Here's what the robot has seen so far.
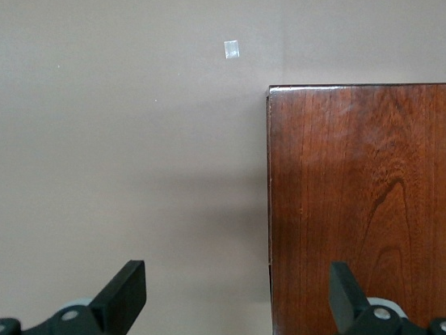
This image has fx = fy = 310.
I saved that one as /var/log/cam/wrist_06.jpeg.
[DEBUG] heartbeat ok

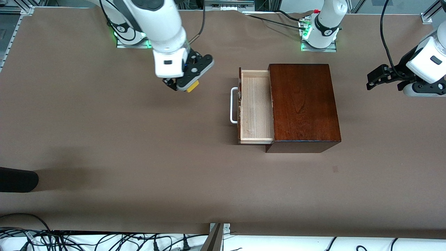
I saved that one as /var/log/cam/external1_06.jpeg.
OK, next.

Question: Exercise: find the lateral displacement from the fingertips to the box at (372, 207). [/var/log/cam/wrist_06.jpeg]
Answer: Right by 15.3 cm.

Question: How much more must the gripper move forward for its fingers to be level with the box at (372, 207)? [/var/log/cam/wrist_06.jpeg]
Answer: About 22.2 cm.

